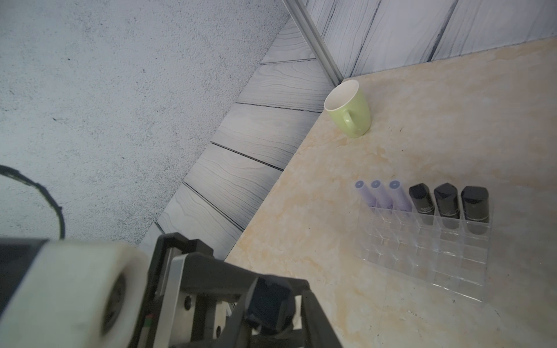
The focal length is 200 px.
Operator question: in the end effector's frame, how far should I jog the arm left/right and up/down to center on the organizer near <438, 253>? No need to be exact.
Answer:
Right 9 in; down 4 in.
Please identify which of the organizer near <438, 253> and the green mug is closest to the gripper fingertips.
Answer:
The organizer.
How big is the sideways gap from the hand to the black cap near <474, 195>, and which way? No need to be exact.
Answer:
Right 8 in.
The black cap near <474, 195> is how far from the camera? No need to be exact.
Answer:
8 in.
